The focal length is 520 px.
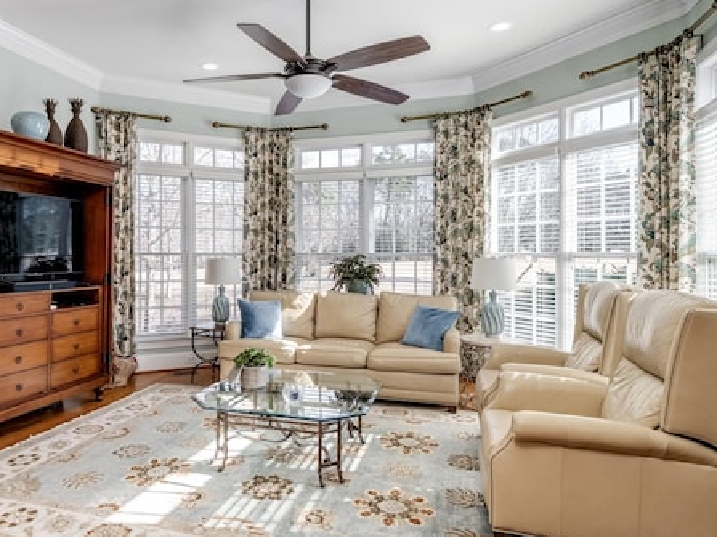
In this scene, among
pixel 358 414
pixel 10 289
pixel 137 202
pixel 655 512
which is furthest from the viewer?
pixel 137 202

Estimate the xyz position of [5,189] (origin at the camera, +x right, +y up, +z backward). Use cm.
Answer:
(-284, 63, -391)

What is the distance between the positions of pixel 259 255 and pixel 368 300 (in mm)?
1449

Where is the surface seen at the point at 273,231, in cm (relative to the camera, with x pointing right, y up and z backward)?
(-100, 43, -599)

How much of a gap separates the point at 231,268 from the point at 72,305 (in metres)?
1.51

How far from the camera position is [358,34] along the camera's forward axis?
14.5ft

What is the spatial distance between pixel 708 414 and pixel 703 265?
2.03m

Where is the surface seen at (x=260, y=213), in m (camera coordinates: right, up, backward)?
(-1.14, 0.63, -5.93)

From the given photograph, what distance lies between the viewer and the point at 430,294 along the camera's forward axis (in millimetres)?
5919

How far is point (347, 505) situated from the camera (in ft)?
9.01

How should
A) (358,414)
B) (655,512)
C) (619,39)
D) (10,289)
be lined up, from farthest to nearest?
(619,39) > (10,289) > (358,414) > (655,512)

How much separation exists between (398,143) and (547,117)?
157 centimetres

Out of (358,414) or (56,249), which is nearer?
(358,414)

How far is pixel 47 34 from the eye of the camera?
4.15 metres

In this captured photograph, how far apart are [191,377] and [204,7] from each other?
11.6 feet

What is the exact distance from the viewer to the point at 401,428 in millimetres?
4015

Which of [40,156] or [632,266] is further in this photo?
[632,266]

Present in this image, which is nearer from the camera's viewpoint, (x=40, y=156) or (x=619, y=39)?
(x=40, y=156)

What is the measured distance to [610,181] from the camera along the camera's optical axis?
14.9 feet

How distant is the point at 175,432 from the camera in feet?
12.1

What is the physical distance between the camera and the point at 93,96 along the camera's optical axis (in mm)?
5175

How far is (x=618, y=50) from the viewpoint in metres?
4.41

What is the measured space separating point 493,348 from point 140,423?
2.64 m
